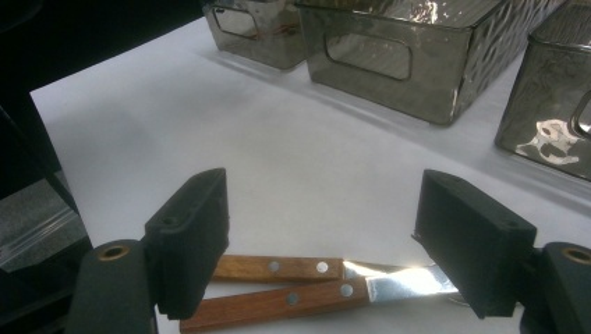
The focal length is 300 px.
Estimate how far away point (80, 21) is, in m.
0.966
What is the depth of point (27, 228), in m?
1.186
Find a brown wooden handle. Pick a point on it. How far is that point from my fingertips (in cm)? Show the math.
Where the fingertips would meet: pixel (319, 184), depth ≈ 11.2 cm
Brown wooden handle: pixel (265, 269), depth ≈ 16.5 cm
Forward = object depth - fingertip depth = 16.5 - 11.2 = 5.3 cm
Right of the fingertips ≈ -2.5 cm
Down from the fingertips ≈ 4.9 cm
Distance = √(forward² + right² + down²) = √(5.3² + (-2.5)² + 4.9²) = 7.6 cm
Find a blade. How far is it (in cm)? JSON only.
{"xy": [416, 281], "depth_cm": 14.3}
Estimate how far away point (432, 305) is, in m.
0.148
